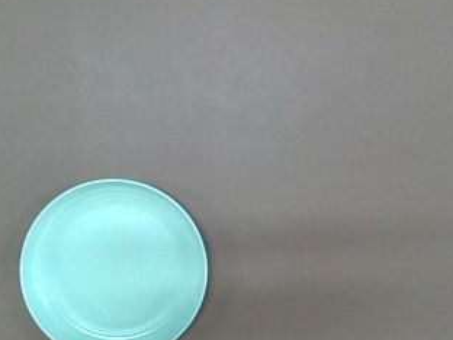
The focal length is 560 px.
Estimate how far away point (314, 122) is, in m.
0.63
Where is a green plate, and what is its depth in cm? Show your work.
Position in the image: (113, 269)
Edge pixels: (19, 270), (208, 270)
Size in pixels = 208 - 19 = 189 px
Real size ≈ 19.9 cm
Depth = focal length * real size / size in pixels = 560 * 19.9 / 189 = 59.0 cm
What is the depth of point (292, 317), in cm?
63.4
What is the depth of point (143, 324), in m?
0.62
